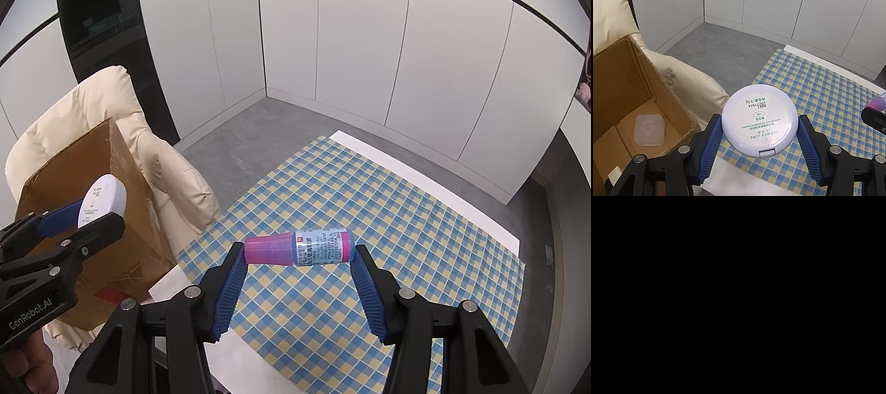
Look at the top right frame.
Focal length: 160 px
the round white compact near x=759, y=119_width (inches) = 2.2
